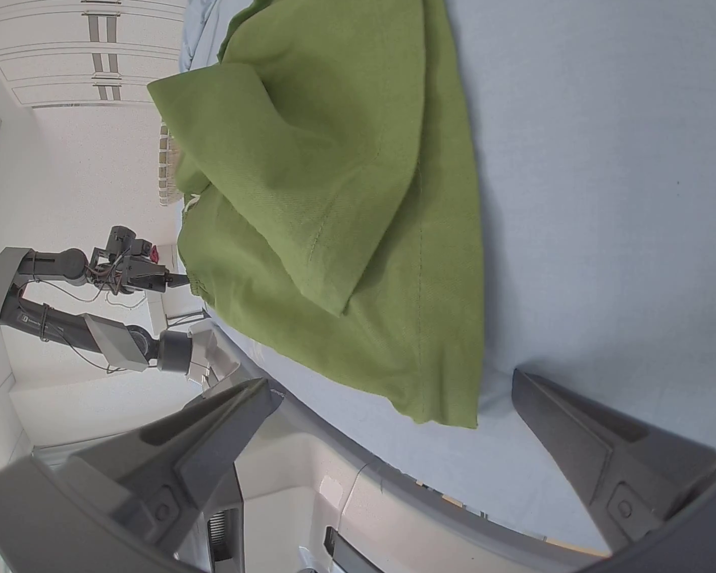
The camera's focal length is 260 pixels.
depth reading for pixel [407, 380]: 10 cm
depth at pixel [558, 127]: 5 cm
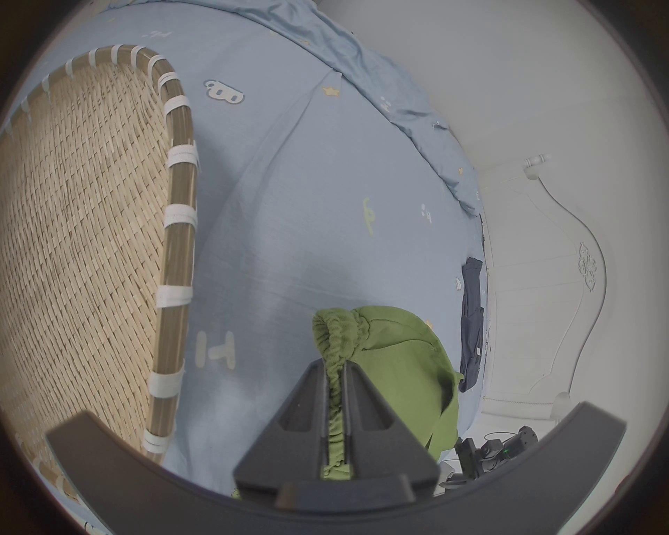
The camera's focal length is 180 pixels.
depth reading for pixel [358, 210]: 22 cm
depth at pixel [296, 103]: 19 cm
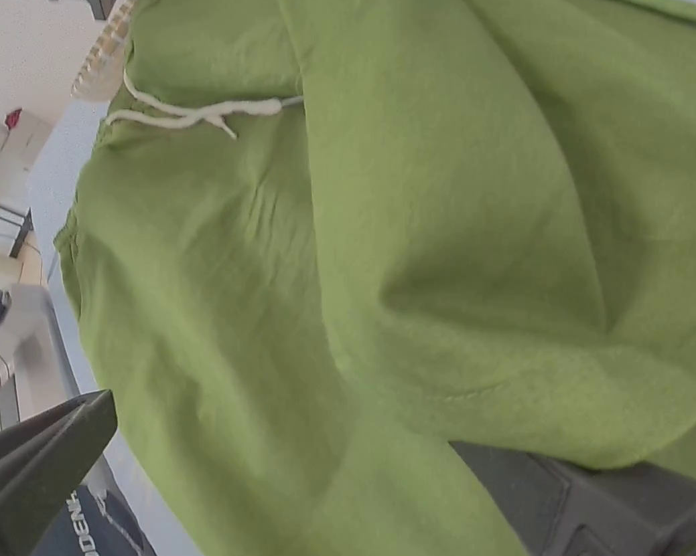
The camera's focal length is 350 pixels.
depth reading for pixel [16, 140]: 189 cm
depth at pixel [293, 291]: 15 cm
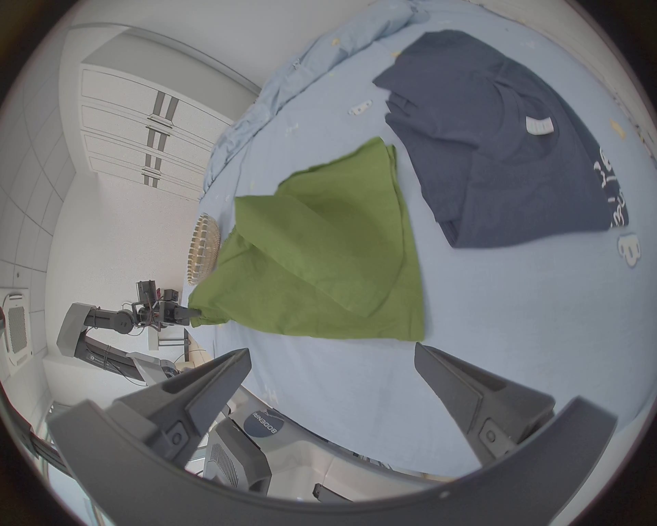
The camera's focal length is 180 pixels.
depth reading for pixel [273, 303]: 28 cm
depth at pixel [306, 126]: 37 cm
